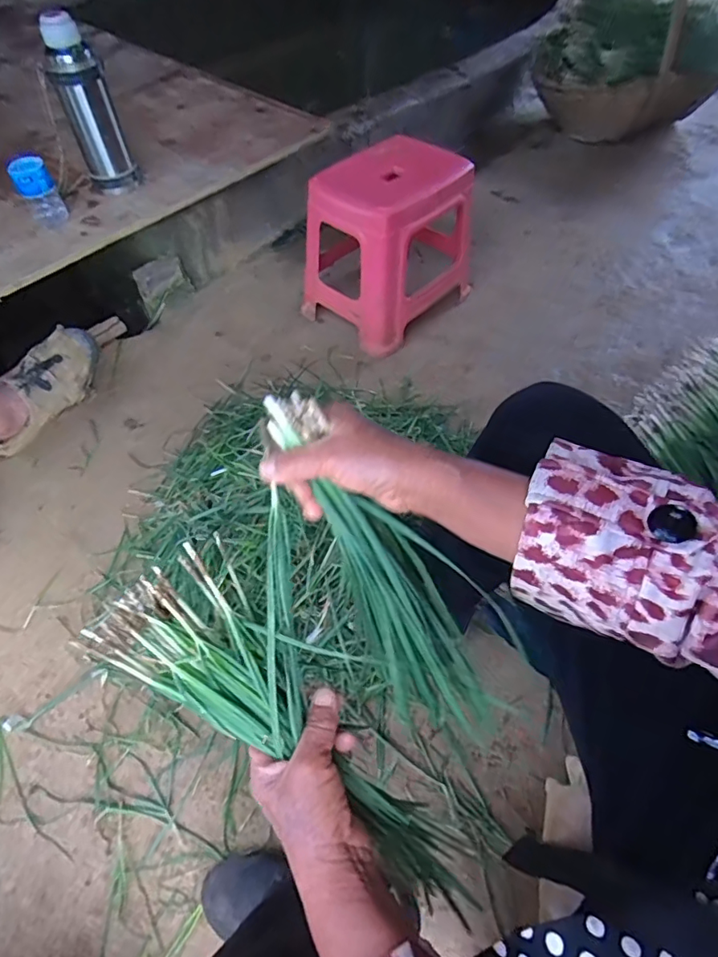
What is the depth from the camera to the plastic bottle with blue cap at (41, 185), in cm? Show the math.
Opposite edges: (18, 156), (55, 224)
Real span across the view ≈ 15.4 cm
Apparent span = √((55 - 18)² + (224 - 156)²) = 77 px
Focal length ≈ 520 px
Distance from the camera = focal length × real span / apparent span = 520 × 15.4 / 77 = 104.0 cm
